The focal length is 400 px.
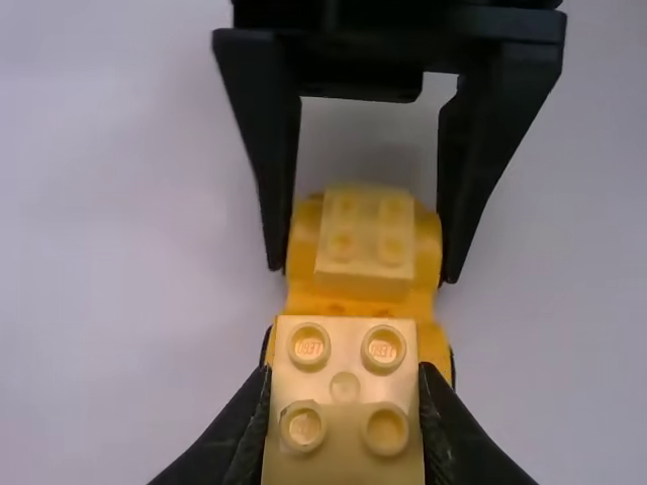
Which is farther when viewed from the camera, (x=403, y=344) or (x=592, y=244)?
(x=592, y=244)

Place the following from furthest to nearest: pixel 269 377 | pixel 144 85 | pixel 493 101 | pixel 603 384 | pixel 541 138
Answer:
1. pixel 144 85
2. pixel 541 138
3. pixel 603 384
4. pixel 493 101
5. pixel 269 377

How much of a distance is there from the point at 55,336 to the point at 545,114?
0.264 meters

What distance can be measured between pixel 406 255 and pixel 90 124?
0.203 metres

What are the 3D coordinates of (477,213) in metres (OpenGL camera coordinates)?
(0.049, 0.011, -0.134)

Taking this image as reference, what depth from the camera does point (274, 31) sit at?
0.370 ft

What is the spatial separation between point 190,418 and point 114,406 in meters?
0.030

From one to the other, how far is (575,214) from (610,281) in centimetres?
3.5

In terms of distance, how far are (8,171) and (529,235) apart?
0.266m

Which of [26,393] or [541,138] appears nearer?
[26,393]

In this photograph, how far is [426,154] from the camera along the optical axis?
206 mm

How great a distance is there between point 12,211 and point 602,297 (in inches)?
10.83

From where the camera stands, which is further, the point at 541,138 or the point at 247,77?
the point at 541,138

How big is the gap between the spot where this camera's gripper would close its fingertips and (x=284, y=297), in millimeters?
76

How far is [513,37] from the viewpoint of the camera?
0.109m

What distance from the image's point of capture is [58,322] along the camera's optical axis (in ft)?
0.534

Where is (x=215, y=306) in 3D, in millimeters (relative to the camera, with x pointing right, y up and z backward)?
(-49, -25, -165)

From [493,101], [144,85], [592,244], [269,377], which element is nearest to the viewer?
[269,377]

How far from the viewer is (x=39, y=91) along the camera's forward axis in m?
0.242

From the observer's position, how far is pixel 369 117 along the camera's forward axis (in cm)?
22.1

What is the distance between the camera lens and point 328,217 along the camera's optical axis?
13.6 centimetres

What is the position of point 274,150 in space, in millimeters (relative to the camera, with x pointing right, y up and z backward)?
(-19, 31, -128)

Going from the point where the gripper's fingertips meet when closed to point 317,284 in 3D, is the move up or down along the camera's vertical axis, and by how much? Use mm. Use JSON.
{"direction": "up", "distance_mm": 22}

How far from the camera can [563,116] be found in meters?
0.218

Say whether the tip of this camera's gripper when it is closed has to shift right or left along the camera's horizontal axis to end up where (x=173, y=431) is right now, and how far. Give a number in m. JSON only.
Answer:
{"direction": "left", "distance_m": 0.057}

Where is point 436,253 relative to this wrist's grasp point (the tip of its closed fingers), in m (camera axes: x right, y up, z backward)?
(0.035, 0.032, -0.041)

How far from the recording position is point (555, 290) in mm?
165
